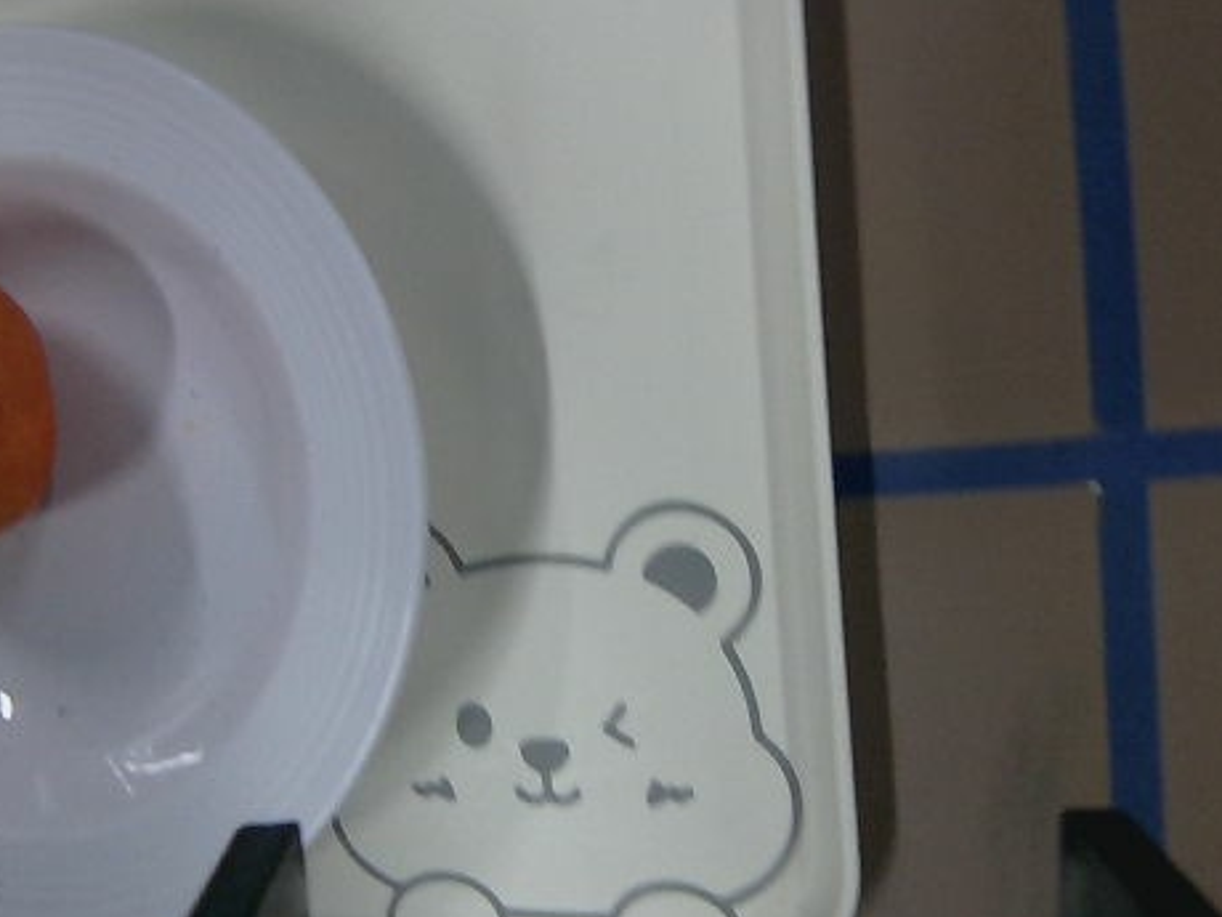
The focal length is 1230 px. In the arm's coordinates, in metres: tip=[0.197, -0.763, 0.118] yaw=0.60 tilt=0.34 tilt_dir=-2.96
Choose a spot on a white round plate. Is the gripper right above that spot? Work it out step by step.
White round plate: at (19, 732)
Spot straight below the gripper: (797, 690)
Offset right in the image ≈ -0.202 m
Offset up in the image ≈ -0.018 m
Image right, in the arm's axes = (cos(yaw), sin(yaw)) = (cos(0.60), sin(0.60)) = (0.825, 0.565)
Image up, in the arm's axes = (-sin(yaw), cos(yaw)) = (-0.565, 0.825)
Move = offset right · image right + offset up · image up = -0.202 · (0.825, 0.565) + (-0.018) · (-0.565, 0.825) = (-0.156, -0.129) m
Goal = tip + move = (0.197, -0.763) + (-0.156, -0.129) = (0.041, -0.892) m
Distance to move = √((-0.156)² + (-0.129)²) = 0.202 m
Lined up (within 0.02 m)? 0.202 ≥ 0.02, so no
